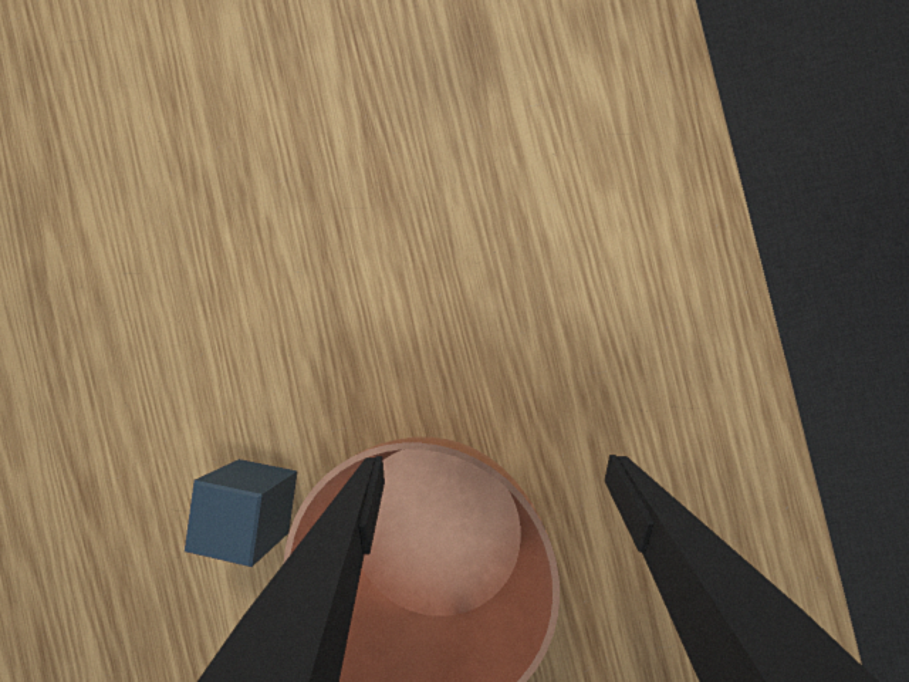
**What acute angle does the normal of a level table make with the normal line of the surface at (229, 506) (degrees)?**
0 deg

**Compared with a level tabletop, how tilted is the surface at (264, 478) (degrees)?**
90 deg

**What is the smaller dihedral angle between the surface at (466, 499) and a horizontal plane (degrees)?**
0 deg

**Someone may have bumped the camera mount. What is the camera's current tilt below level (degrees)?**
83 deg

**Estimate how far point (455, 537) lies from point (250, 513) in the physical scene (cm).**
11.2 centimetres

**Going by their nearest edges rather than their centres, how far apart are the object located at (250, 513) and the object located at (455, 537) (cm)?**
2.8 centimetres

